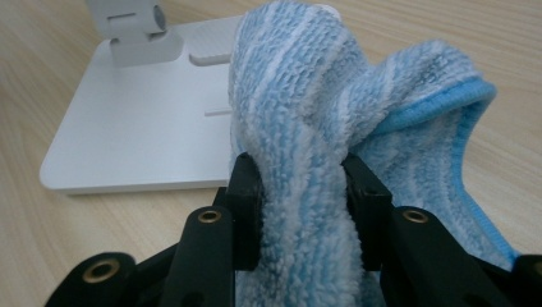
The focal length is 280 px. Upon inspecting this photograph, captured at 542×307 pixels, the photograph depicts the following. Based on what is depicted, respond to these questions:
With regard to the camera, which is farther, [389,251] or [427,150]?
[427,150]

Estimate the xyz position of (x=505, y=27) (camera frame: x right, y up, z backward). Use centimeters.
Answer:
(14.4, 7.7, -16.8)

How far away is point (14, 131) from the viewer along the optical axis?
0.18m

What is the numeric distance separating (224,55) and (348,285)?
0.16 meters

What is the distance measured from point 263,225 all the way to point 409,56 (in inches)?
2.54

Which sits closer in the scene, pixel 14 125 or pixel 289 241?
pixel 289 241

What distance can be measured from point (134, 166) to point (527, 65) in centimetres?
22.2

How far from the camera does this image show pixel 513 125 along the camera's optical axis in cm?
13.4

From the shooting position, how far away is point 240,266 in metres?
0.07

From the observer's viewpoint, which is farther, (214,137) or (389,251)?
(214,137)

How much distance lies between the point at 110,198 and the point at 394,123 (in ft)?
0.46

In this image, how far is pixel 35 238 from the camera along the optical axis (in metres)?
0.14

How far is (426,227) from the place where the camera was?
64 mm

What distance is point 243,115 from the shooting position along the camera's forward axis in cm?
8.5

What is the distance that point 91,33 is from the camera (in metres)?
0.23

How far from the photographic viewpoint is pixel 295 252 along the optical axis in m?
0.07

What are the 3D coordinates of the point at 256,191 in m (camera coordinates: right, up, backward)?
(-0.004, -0.010, -0.074)

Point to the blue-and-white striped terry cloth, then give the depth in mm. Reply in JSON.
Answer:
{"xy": [307, 127], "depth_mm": 77}
